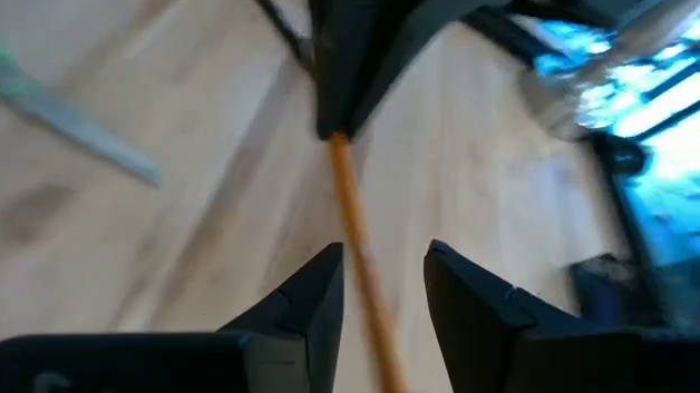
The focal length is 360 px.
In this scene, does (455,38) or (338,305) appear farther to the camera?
(455,38)

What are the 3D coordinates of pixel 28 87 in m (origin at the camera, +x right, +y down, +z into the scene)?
(-0.163, -0.055, 0.185)

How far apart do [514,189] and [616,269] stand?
110 millimetres

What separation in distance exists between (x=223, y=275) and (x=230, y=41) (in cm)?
18.1

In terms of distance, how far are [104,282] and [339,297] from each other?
13.5 centimetres

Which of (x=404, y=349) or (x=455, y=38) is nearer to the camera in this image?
(x=404, y=349)

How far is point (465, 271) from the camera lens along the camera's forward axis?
0.275 feet

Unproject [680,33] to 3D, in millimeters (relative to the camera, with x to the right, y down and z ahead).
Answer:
(355, -175, 381)

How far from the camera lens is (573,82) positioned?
45.1 cm

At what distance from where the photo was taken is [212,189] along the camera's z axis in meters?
0.210

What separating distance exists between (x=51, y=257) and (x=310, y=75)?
21.3 cm

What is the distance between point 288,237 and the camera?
0.216 metres

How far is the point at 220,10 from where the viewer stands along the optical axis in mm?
286

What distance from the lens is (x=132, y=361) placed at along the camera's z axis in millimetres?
35

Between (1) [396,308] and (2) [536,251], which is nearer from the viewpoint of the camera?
(1) [396,308]

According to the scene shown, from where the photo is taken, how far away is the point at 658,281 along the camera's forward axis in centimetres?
30.9

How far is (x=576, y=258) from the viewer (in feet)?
1.127

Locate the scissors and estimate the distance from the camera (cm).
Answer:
[70, 119], 18.9 cm
